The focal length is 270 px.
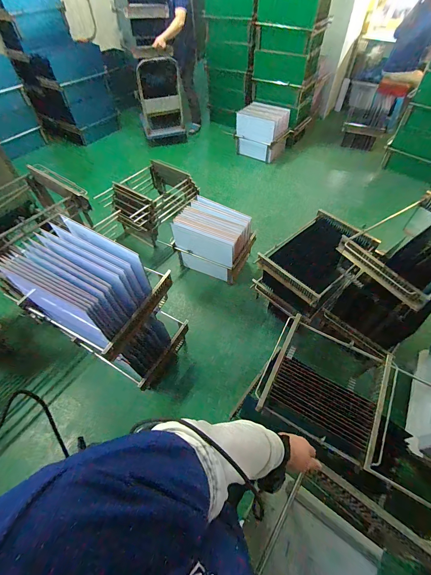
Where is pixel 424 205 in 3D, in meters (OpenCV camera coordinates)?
(1.208, -0.469, 1.532)

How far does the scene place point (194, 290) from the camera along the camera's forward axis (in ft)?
6.59

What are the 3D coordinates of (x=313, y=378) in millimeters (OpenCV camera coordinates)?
(390, 360, 1052)

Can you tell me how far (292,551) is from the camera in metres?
0.73

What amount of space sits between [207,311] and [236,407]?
30.52 inches

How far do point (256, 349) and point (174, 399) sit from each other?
23.06 inches

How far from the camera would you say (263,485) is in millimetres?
446

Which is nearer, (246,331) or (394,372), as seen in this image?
(394,372)

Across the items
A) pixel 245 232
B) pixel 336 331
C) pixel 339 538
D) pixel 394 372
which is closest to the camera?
pixel 339 538

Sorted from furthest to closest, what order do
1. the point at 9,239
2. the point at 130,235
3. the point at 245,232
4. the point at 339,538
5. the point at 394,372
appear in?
the point at 130,235 > the point at 245,232 > the point at 9,239 > the point at 394,372 > the point at 339,538

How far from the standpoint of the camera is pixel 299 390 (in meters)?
1.04

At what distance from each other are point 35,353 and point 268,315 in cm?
154.2

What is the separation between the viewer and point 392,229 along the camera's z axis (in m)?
1.69

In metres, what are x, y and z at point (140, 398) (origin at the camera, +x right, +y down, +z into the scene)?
(-0.432, 0.637, 1.528)

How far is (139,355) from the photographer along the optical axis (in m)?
1.21

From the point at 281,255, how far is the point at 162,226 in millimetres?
1027

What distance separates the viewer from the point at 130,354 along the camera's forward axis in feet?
3.79

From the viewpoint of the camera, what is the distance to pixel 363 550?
734mm

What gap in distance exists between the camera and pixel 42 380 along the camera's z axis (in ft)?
5.13

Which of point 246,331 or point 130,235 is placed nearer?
point 246,331

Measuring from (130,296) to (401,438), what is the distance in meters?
1.32

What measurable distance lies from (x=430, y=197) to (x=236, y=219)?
3.683 ft

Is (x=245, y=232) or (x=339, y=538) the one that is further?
(x=245, y=232)
